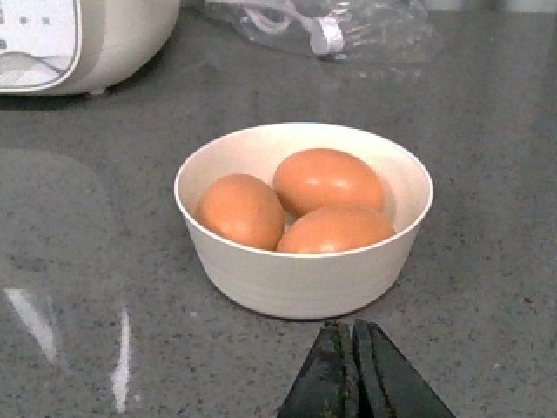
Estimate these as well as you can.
Question: Estimate the distance that separates pixel (63, 143) and pixel (472, 281). Answer in centimeters. No need to be exact. Digits only.
Answer: 28

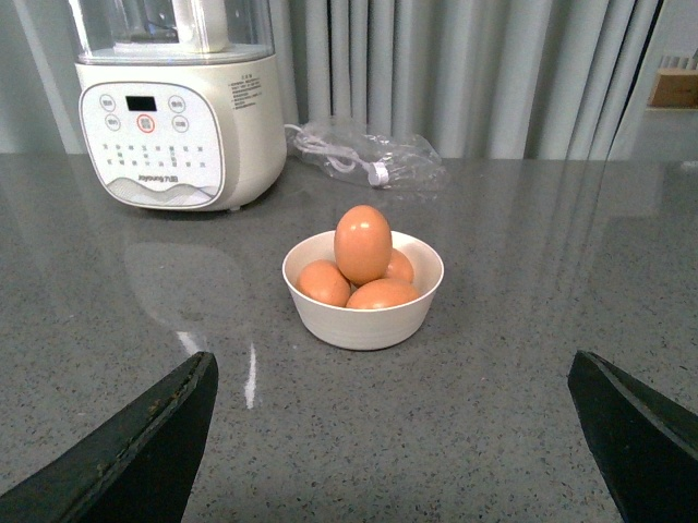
Question: Estimate the distance that separates pixel (113, 303) and pixel (25, 219). Answer in centimeters. No need to be exact. Digits only.
Answer: 26

